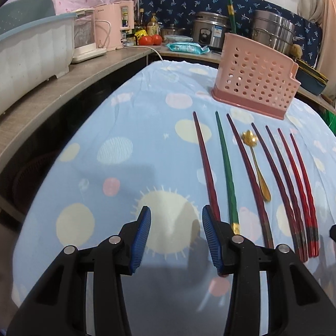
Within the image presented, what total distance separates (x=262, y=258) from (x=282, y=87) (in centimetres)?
33.3

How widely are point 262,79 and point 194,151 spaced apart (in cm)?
21.5

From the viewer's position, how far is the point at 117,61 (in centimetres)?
35.1

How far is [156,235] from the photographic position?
0.431 feet

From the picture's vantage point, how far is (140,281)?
105mm

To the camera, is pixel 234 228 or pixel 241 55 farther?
pixel 241 55

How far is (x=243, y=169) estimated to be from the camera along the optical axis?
18.5 centimetres

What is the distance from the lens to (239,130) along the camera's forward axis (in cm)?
23.3

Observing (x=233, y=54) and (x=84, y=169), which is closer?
(x=84, y=169)

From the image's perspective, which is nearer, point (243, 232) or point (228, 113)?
point (243, 232)

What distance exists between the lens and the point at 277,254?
5.8 centimetres

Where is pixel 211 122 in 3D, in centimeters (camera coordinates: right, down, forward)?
(6.8, -7.2, 23.9)

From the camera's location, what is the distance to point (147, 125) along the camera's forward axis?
22.5 centimetres

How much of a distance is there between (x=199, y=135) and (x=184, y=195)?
0.098m

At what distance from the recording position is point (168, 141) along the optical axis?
206 mm

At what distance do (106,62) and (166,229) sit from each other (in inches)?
17.58

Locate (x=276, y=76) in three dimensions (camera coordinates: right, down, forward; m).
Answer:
(0.210, -0.181, 0.217)
